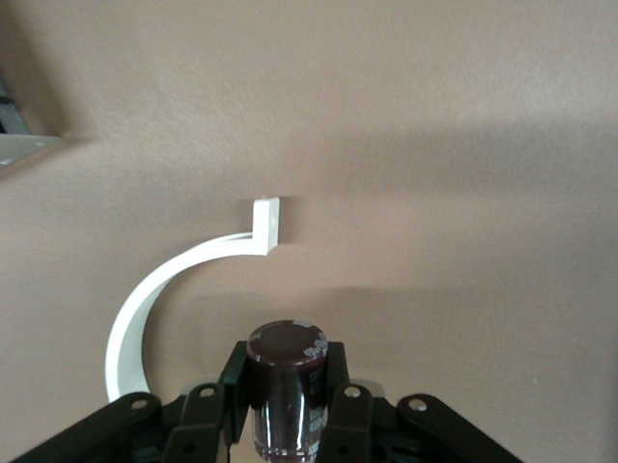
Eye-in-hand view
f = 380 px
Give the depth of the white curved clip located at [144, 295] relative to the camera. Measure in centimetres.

18.3

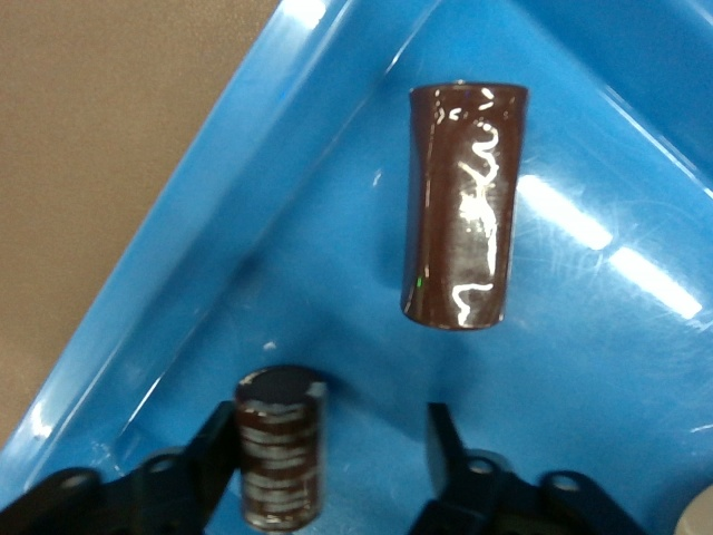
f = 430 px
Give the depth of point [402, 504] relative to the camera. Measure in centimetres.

16.7

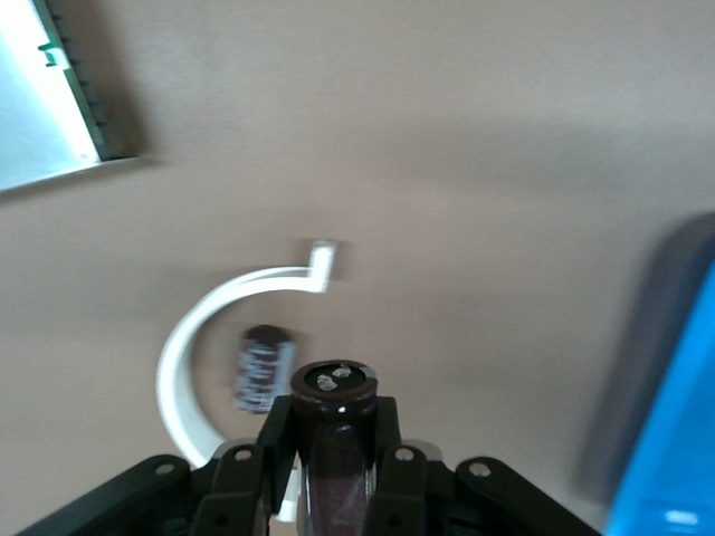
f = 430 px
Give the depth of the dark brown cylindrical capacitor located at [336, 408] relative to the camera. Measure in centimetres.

13.5

